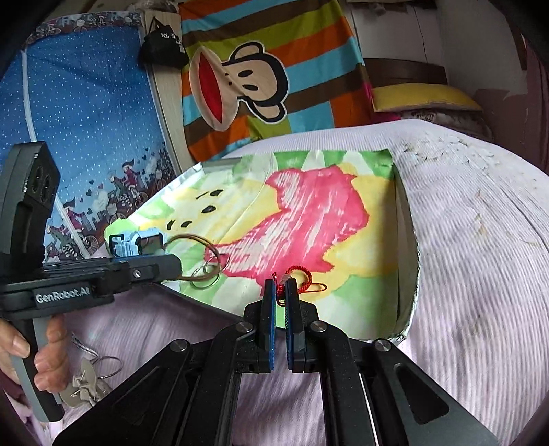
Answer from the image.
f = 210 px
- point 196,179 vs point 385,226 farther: point 196,179
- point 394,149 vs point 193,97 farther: point 193,97
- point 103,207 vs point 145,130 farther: point 145,130
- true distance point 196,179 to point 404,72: 157.8 centimetres
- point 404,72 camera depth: 95.0 centimetres
